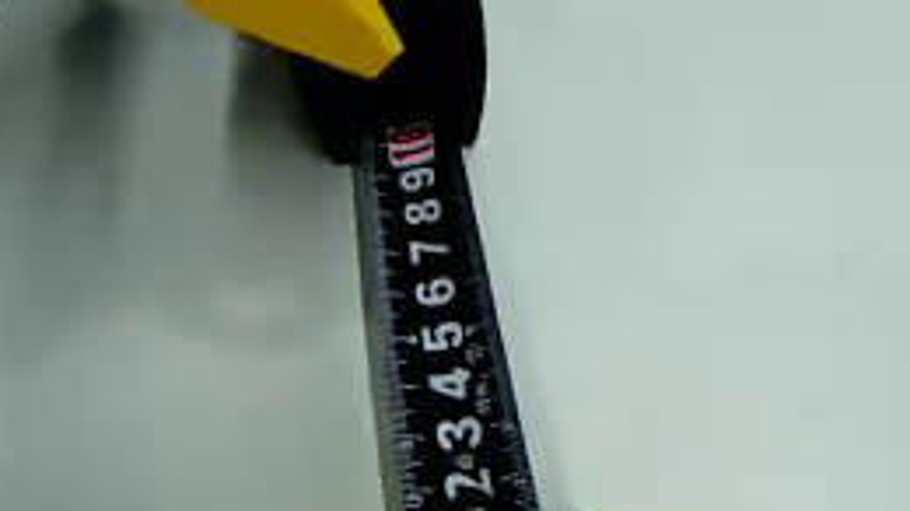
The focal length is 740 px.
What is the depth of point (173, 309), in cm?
15.9
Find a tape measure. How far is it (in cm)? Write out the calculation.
Location: (446, 404)
Opposite edges: (376, 382), (502, 354)
Span in the image = √((502 − 376)² + (382 − 354)²) = 129 px
Real span ≈ 2.4 cm
Distance = focal length × real span / span in the image = 740 × 2.4 / 129 = 13.8 cm
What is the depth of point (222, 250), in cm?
16.8
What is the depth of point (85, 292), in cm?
16.3
